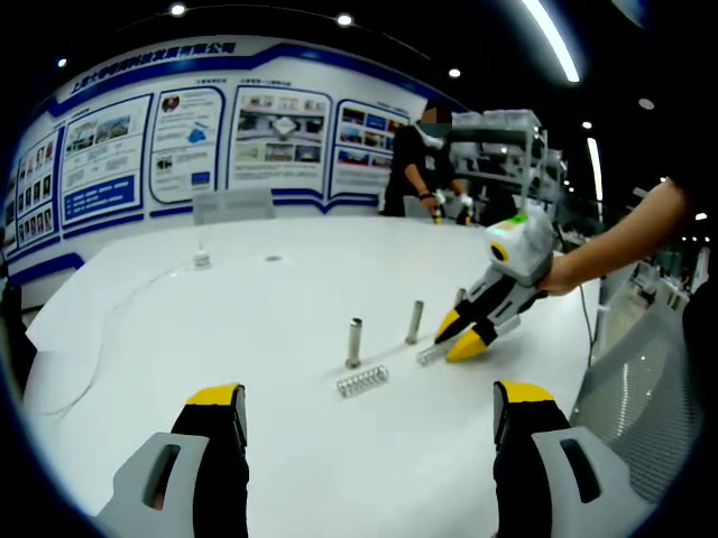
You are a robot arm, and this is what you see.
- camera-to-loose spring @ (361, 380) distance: 22 centimetres
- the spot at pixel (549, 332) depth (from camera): 33 centimetres
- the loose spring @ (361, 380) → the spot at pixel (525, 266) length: 21 centimetres
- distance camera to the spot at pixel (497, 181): 206 centimetres
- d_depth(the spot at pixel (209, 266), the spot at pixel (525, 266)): 22 centimetres
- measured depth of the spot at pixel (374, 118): 219 centimetres
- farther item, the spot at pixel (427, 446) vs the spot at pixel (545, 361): the spot at pixel (545, 361)
